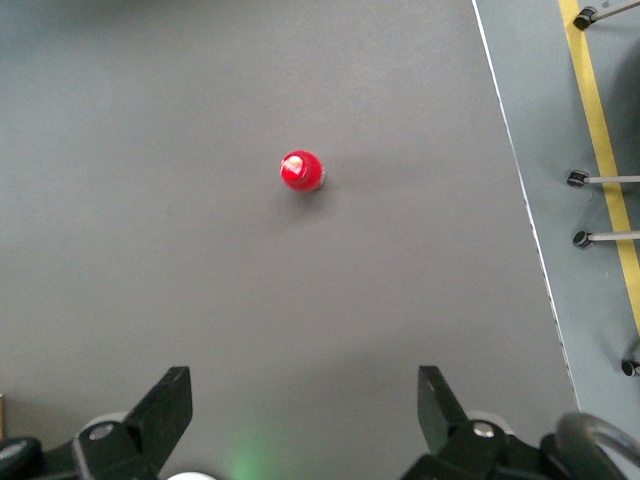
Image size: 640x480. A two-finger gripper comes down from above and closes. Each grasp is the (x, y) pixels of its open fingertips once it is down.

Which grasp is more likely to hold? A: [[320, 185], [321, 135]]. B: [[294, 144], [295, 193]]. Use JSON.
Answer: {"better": "B", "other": "slips"}

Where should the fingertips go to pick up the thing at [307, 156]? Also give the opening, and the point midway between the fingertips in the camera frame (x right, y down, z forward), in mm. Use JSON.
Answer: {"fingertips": [[273, 173], [328, 169]], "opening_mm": 68, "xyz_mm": [-30, -85, 474]}

